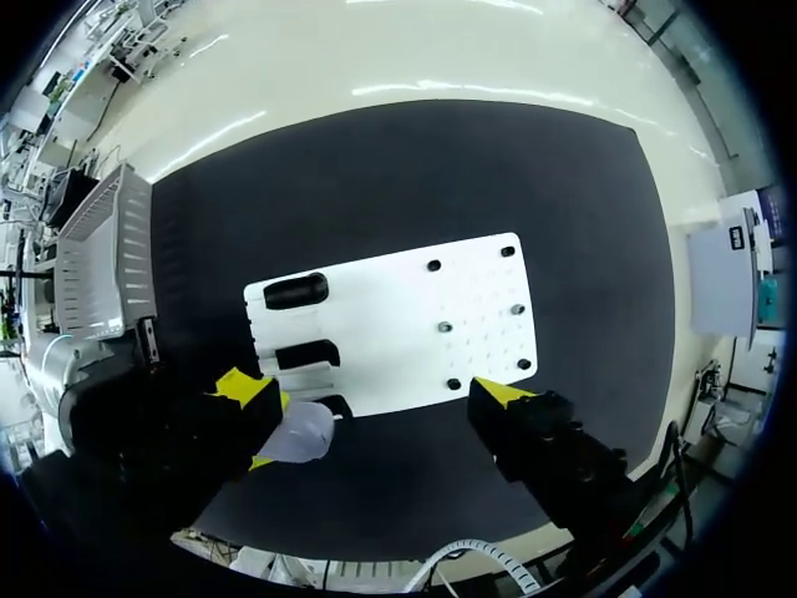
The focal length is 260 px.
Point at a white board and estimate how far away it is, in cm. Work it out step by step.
Location: (386, 305)
Edge pixels: (379, 257), (408, 408)
Size in pixels = sqrt((408 - 379)^2 + (408 - 257)^2) = 154 px
True size ≈ 15.5 cm
Distance = focal length * true size / size in pixels = 260 * 15.5 / 154 = 26.2 cm
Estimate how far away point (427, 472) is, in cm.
25.5
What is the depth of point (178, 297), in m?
0.262
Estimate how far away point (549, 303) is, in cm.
25.4
